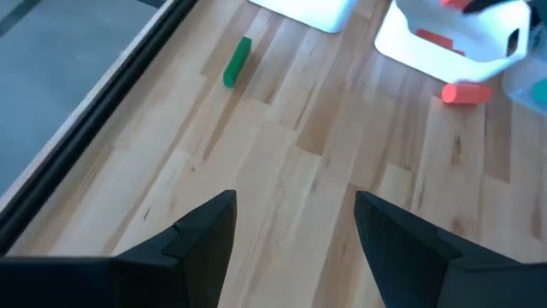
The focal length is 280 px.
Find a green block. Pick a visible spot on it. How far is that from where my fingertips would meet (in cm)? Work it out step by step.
Where the fingertips would meet: pixel (301, 204), depth ≈ 11.0 cm
Green block: pixel (242, 52), depth ≈ 39.5 cm
Forward = object depth − fingertip depth = 39.5 − 11.0 = 28.5 cm
Right of the fingertips ≈ -5.7 cm
Down from the fingertips ≈ -16.7 cm
Total distance = √(forward² + right² + down²) = √(28.5² + (-5.7)² + (-16.7)²) = 33.5 cm
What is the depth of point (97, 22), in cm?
146.7
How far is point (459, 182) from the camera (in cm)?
38.0
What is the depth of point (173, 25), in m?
0.424
